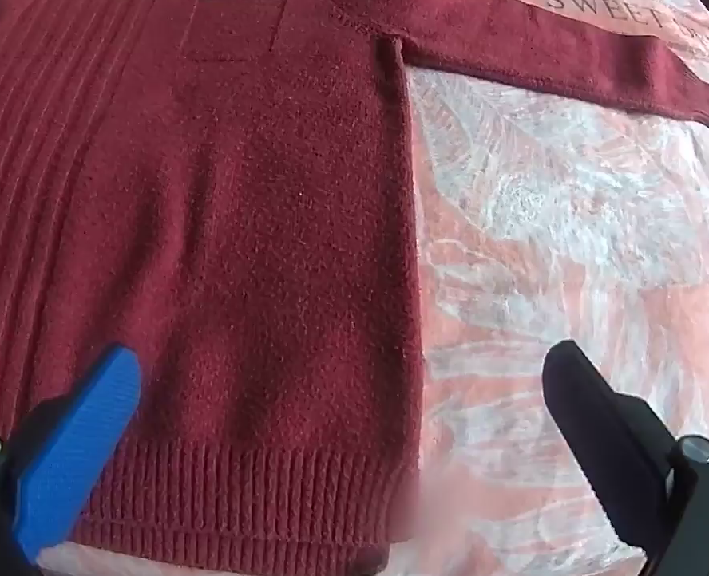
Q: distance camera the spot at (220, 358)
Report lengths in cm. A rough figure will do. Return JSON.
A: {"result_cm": 28}
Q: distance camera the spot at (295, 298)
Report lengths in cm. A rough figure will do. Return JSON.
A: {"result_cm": 29}
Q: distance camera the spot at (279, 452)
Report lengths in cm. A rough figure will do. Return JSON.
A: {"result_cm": 25}
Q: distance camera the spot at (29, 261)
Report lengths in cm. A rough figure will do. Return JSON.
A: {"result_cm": 28}
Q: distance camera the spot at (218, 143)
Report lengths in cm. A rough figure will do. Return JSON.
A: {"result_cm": 33}
